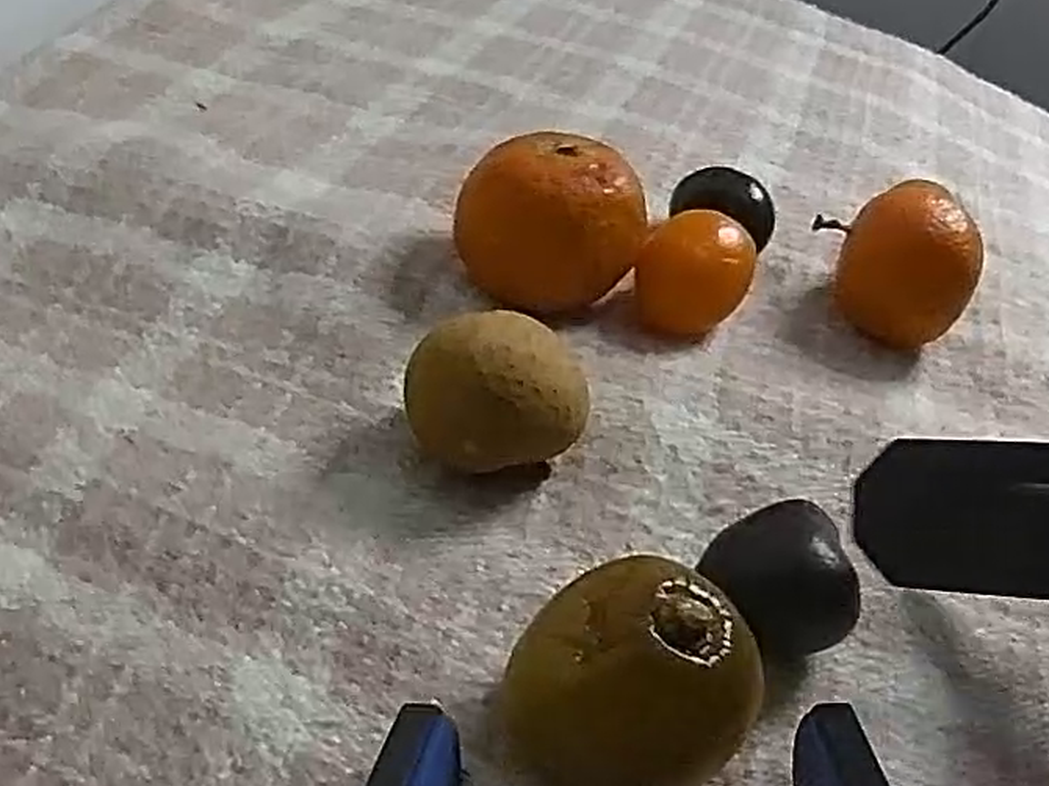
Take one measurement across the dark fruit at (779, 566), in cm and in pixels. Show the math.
Actual span ≈ 2.4 cm
Opposite edges: (746, 516), (832, 645)
Span in pixels = √((832 - 746)² + (645 - 516)²) = 155 px
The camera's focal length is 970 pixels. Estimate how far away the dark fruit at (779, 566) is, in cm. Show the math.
Depth = focal length × actual span / span in pixels = 970 × 2.4 / 155 = 15.0 cm
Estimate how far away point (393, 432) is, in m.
0.163
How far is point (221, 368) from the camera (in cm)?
16.3
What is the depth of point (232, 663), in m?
0.127
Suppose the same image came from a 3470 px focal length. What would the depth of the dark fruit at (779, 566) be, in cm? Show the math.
Depth = focal length × actual span / span in pixels = 3470 × 2.4 / 155 = 53.7 cm
